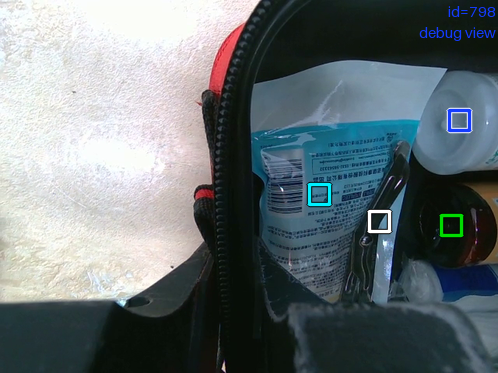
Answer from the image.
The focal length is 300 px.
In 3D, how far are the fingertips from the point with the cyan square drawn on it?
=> 1.8 in in a straight line.
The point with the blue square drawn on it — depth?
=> I'd say 5.6 in.
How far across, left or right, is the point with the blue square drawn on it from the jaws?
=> Just about 4.1 in to the right.
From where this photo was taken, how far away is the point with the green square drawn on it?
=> The point with the green square drawn on it sits about 6.1 in away.
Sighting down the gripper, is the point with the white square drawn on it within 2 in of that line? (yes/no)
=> No
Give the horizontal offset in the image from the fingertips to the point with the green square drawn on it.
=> 4.3 in to the right.
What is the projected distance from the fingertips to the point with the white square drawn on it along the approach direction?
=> Around 0.4 in to go.
